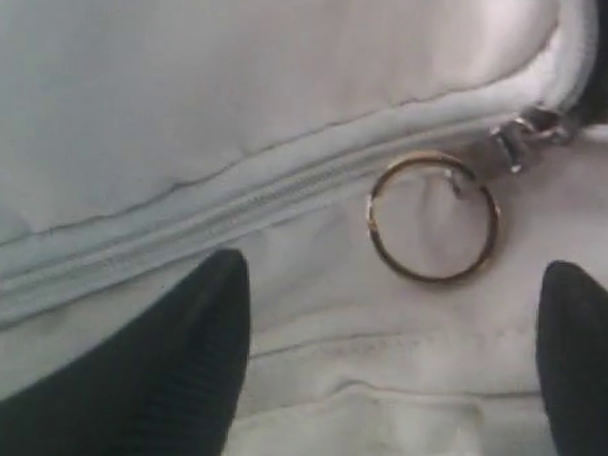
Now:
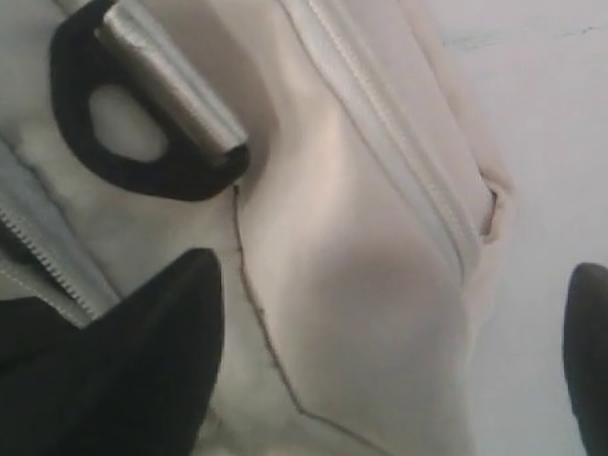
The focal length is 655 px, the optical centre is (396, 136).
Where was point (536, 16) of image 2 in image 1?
out of view
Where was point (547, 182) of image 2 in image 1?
out of view
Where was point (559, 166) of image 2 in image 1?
out of view
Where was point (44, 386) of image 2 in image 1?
on the gripper
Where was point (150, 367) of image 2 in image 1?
on the gripper
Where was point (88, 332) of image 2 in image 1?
on the gripper
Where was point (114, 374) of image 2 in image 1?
on the gripper
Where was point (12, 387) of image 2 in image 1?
on the gripper
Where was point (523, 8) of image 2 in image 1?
out of view
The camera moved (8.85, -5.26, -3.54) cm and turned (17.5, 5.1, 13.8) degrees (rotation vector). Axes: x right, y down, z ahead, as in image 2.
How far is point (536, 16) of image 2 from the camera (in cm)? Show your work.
In image 1: out of view, so can't triangulate
Depth by eye ≈ 29.2 cm
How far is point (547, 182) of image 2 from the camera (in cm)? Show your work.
In image 1: out of view, so can't triangulate
Depth by eye ≈ 27.5 cm
